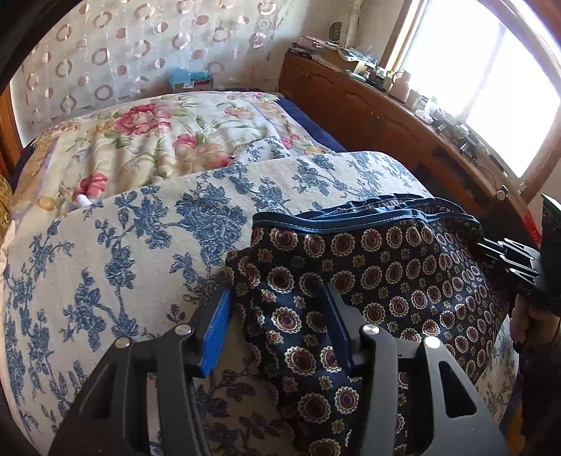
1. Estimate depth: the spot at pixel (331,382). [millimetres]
88
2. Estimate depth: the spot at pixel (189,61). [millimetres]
1164
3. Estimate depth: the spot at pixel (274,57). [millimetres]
1449
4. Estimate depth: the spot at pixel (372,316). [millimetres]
126
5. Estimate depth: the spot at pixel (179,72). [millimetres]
1165
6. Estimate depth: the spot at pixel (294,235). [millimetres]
121
